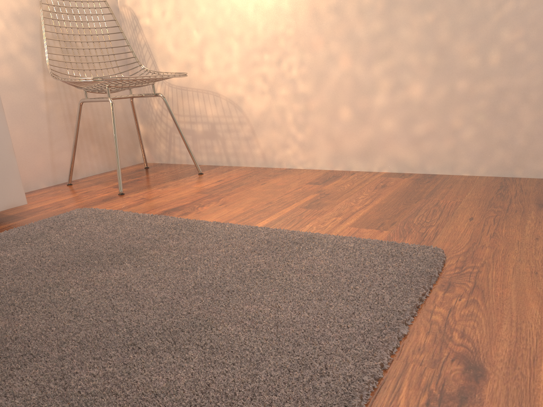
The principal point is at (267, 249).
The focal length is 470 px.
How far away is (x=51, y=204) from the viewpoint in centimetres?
189

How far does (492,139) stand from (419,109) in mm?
302

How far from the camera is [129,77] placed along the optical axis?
6.15 feet

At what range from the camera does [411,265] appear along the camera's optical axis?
101 centimetres

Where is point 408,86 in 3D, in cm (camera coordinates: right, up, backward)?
(56, 65, -188)

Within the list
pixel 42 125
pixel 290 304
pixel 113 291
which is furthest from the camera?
pixel 42 125

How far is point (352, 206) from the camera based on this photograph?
1.56 m

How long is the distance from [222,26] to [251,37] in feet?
0.55

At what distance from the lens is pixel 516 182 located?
5.64ft

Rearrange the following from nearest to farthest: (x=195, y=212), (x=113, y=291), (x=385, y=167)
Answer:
(x=113, y=291), (x=195, y=212), (x=385, y=167)

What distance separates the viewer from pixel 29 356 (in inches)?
30.4

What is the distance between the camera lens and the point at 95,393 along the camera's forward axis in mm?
664

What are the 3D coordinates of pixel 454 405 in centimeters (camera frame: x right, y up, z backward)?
(25, -21, -62)

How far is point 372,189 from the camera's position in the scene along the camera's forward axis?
1.77 metres

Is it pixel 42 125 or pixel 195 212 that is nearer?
pixel 195 212

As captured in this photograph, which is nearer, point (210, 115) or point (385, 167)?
point (385, 167)

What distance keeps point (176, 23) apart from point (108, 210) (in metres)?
1.20

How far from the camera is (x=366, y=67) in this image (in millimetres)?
1938

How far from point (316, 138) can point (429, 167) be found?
53 centimetres

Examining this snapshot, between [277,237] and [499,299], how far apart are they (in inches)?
22.4

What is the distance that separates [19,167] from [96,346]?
1.66m

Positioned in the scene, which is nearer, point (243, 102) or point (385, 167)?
point (385, 167)

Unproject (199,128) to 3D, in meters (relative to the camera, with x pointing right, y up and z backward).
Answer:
(-0.36, 0.64, -2.47)
